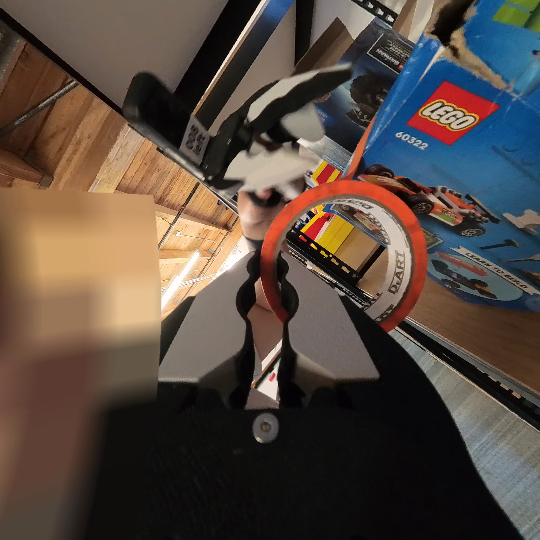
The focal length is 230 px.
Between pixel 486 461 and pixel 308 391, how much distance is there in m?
1.691

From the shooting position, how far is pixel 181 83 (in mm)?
512

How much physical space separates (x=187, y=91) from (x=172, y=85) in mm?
32

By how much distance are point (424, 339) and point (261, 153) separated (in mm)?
620

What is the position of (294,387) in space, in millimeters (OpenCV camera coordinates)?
(16, 78, 149)

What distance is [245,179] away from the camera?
184 mm

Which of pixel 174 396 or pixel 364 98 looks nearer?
pixel 174 396

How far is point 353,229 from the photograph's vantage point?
109.5cm

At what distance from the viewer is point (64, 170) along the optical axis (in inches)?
69.03

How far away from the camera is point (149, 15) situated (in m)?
0.382

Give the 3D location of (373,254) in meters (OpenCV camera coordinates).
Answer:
(0.263, -0.040, 0.574)

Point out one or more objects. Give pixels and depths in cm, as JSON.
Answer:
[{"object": "blue box", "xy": [456, 175], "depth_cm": 9.8}]

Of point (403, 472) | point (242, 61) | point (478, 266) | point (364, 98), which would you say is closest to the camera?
point (403, 472)

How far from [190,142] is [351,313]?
239 millimetres

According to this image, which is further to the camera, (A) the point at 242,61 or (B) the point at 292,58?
(B) the point at 292,58

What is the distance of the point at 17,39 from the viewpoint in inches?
38.57

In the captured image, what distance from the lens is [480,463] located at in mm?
1099

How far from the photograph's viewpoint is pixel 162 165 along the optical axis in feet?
10.013
